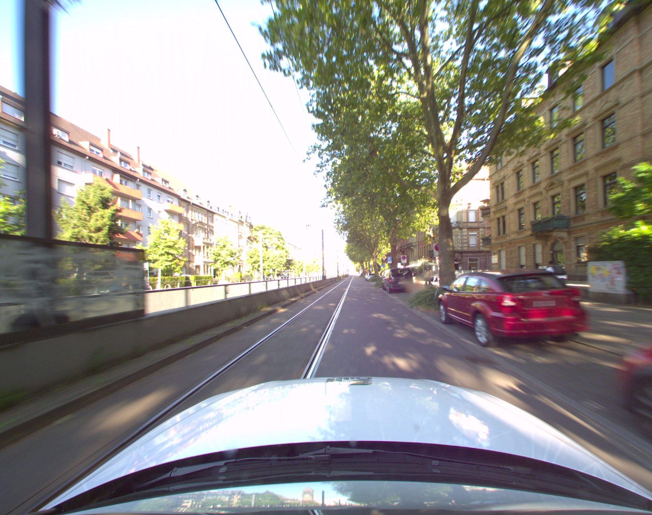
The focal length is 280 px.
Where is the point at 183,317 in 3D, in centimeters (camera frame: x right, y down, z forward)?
(-326, 139, 668)

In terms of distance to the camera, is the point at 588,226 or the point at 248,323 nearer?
the point at 248,323

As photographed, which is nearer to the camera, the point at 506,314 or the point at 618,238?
the point at 506,314

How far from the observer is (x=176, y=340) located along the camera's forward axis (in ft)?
19.5

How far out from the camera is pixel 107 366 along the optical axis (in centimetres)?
433

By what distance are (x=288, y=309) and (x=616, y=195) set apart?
12.9m

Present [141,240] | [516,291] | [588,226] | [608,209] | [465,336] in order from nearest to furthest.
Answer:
[516,291]
[465,336]
[608,209]
[588,226]
[141,240]

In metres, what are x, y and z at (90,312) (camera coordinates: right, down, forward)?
(-3.26, 0.77, 4.13)

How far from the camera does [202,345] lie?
22.0 feet

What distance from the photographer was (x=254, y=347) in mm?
6677

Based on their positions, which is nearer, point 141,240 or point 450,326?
point 450,326

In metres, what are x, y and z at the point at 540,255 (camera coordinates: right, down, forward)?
(18.46, -0.16, 22.79)

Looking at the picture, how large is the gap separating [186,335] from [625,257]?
13.5 metres

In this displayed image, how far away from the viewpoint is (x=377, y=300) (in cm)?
1707

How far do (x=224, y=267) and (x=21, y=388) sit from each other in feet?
149

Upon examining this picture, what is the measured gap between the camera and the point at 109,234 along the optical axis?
29883 mm

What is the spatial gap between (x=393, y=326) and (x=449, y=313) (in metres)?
1.68

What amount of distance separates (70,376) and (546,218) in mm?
26175

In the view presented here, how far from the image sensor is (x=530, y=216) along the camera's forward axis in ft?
78.2

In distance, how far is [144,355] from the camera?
506 cm

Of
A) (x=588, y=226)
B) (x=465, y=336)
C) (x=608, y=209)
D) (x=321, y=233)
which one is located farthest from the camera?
(x=321, y=233)

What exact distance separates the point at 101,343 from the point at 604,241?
15.0m

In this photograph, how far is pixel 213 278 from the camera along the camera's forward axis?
58.3m
